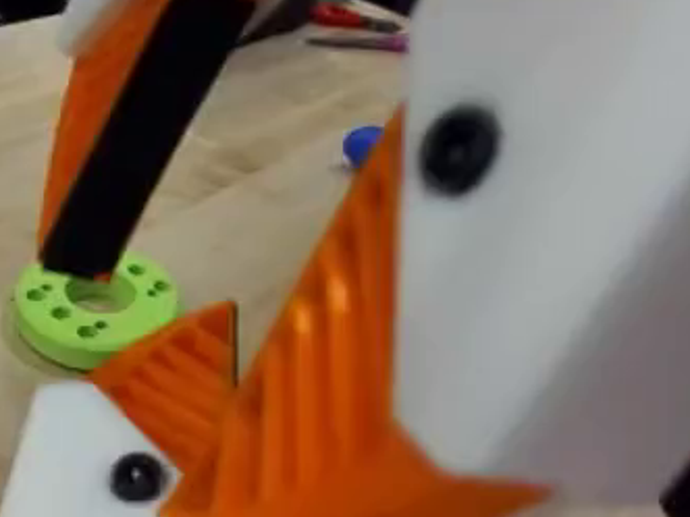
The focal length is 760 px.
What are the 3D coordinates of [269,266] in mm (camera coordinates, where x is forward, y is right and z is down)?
(489, -49, 5)

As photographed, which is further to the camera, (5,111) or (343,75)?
(343,75)

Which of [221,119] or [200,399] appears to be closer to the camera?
[200,399]

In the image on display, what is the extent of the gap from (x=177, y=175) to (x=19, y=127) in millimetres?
127

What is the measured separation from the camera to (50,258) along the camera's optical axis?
0.187m

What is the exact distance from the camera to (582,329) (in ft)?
0.259

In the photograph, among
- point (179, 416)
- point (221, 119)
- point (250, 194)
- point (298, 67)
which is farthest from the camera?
point (298, 67)

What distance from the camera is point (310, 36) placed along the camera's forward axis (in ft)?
2.851

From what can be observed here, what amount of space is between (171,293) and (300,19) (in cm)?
55.2

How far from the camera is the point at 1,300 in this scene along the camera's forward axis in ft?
1.295

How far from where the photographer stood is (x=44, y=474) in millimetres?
99

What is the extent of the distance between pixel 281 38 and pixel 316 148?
250mm

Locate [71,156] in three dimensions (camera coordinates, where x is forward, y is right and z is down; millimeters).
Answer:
(187, -70, -26)

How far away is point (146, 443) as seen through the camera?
10.7 centimetres

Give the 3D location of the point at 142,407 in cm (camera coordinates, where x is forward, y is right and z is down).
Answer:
(11.5, -3.2, 2.4)

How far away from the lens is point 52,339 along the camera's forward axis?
1.169ft

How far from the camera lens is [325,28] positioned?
902mm

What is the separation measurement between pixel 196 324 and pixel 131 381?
0.019m

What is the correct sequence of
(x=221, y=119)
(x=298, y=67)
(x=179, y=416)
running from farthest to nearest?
(x=298, y=67) > (x=221, y=119) > (x=179, y=416)

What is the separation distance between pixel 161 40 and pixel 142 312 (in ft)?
0.751

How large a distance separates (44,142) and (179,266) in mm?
170

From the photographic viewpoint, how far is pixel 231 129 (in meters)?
0.635
